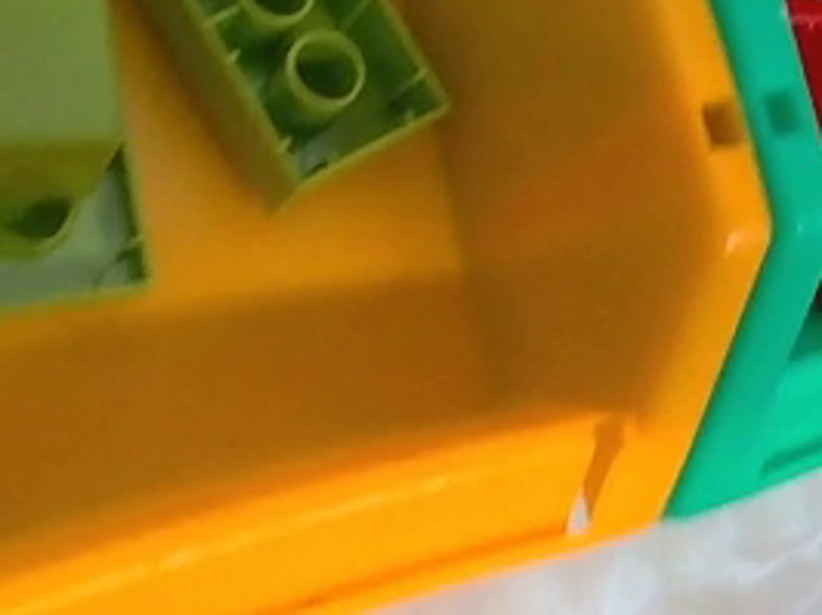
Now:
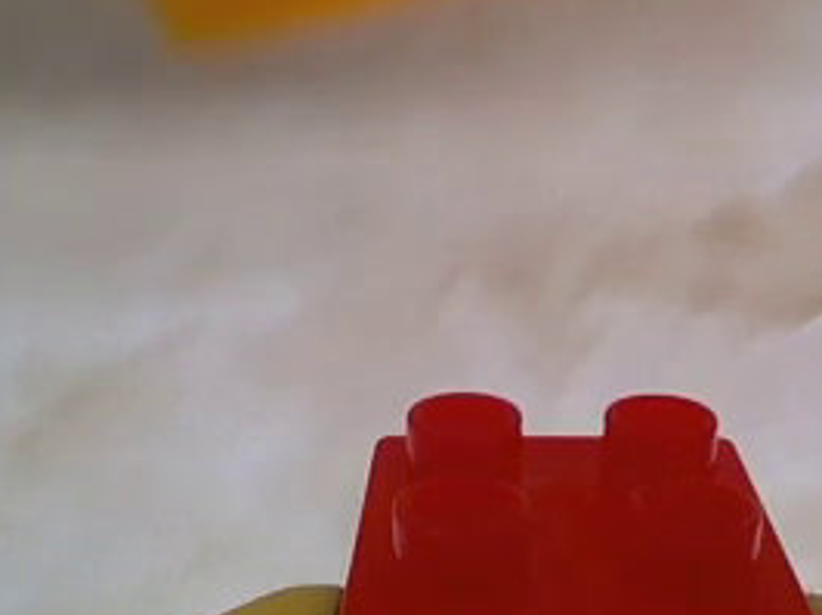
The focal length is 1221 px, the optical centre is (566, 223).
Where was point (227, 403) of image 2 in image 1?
out of view
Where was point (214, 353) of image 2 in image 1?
out of view
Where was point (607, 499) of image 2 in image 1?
out of view
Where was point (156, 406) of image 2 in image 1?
out of view
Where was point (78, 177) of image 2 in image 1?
out of view
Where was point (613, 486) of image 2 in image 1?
out of view
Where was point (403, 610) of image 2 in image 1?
on the gripper
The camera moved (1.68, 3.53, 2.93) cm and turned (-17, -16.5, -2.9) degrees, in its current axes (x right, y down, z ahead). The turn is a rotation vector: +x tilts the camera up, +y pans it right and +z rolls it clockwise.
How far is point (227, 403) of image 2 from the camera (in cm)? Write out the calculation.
In image 1: out of view, so can't triangulate
Depth by eye ≈ 18.5 cm
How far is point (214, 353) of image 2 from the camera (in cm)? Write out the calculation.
In image 1: out of view, so can't triangulate
Depth by eye ≈ 18.5 cm
